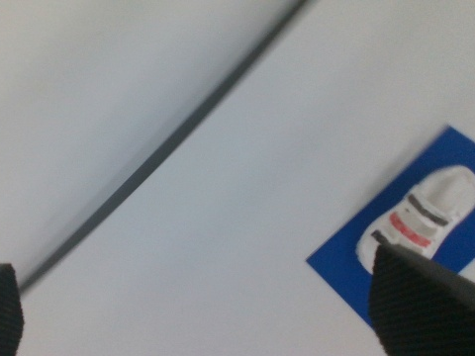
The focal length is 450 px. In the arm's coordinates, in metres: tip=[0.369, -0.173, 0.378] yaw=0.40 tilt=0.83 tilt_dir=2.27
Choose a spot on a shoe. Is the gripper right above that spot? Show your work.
Shoe: pixel (418, 214)
Spot straight below the gripper: (307, 341)
Error right in the picture ≈ 0.121 m
Error up in the picture ≈ 0.104 m
Picture right, in the arm's axes = (cos(yaw), sin(yaw)) = (cos(0.40), sin(0.40)) = (0.921, 0.389)
Picture up, in the arm's axes = (-sin(yaw), cos(yaw)) = (-0.389, 0.921)
Move = error right × picture right + error up × picture up = 0.121 × (0.921, 0.389) + 0.104 × (-0.389, 0.921) = (0.071, 0.143) m
New position = tip + move = (0.369, -0.173) + (0.071, 0.143) = (0.440, -0.030) m
Length of the move = √(0.071² + 0.143²) = 0.160 m
Lined up (within 0.02 m)? 0.160 ≥ 0.02, so no
